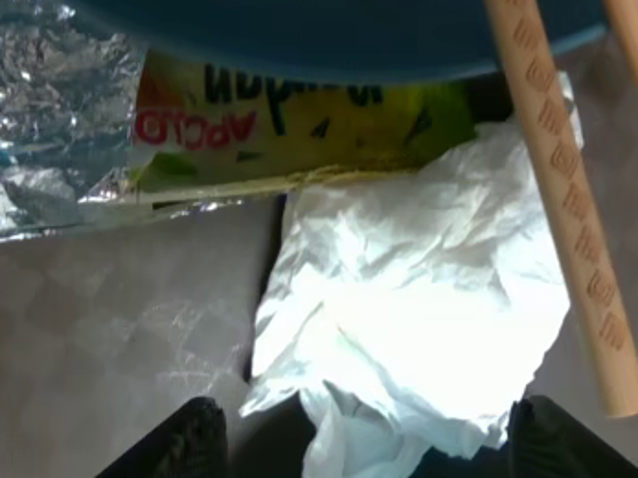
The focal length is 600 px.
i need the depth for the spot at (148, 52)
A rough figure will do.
12 centimeters.
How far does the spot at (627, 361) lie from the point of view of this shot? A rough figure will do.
9 centimeters.
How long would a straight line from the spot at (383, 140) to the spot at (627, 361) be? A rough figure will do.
7 centimeters.
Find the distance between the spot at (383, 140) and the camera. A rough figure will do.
14 centimeters.
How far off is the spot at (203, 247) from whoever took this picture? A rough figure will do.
15 centimeters.
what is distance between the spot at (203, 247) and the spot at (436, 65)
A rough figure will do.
8 centimeters.
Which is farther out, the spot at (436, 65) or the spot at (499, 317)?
The spot at (499, 317).
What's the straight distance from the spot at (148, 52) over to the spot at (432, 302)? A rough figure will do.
8 centimeters.
